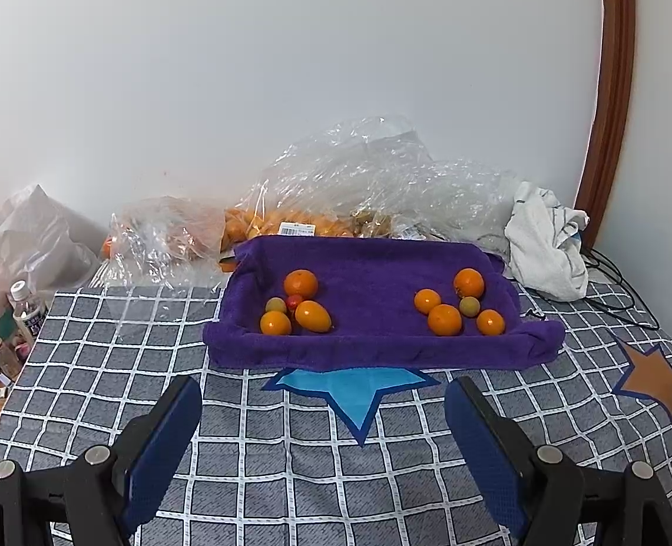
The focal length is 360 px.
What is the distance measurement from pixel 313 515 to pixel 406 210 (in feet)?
1.538

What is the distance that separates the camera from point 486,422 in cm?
8.5

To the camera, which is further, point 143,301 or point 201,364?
point 143,301

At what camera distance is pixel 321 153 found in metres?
0.564

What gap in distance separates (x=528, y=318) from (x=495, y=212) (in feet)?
0.777

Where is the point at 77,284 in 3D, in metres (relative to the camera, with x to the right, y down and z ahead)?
(-0.469, 0.018, 0.539)

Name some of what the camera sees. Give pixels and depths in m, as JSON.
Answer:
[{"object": "purple towel", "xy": [365, 287], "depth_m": 0.478}]

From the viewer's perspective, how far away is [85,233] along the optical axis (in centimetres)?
61.8

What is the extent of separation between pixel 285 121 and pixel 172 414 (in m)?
0.562

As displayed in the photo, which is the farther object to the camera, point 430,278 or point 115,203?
point 115,203

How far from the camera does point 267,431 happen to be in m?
0.296

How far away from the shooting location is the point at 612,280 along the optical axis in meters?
0.564

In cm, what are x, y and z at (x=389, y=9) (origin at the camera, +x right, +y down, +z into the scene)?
(9.2, -43.5, 47.9)

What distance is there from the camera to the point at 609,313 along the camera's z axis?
45.7cm

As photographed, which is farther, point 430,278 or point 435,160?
point 435,160

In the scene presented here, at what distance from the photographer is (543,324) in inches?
14.48

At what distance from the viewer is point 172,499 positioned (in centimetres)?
22.7

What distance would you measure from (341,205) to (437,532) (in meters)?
0.487
